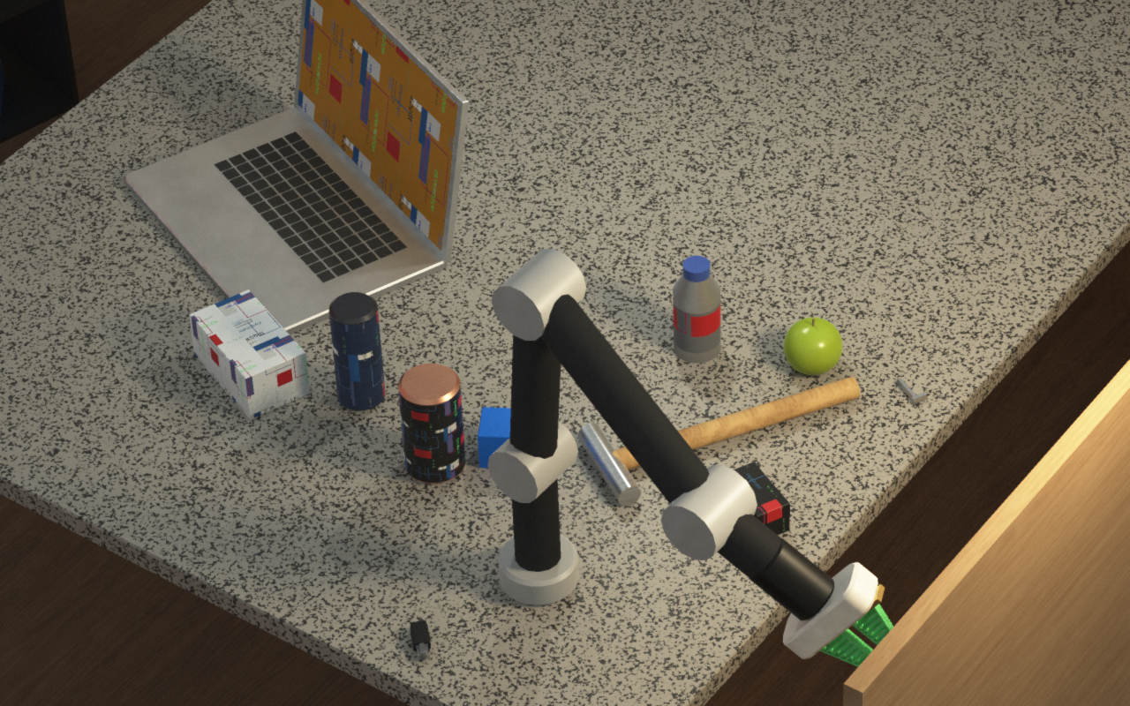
Along the viewing direction, how far away is the hammer at pixel x=711, y=431? Use metres.
=> 3.91 m
For this image, determine the depth of the can at pixel x=432, y=423. Use metres.
=> 3.83 m
Quick one: depth of the hex key at pixel x=910, y=393? Use metres.
=> 3.97 m
Is distance camera to the laptop at pixel x=324, y=176 smaller than 2 m? True or false?
=> false
Tell which is farther away: point x=676, y=502 or point x=256, y=108.
=> point x=256, y=108
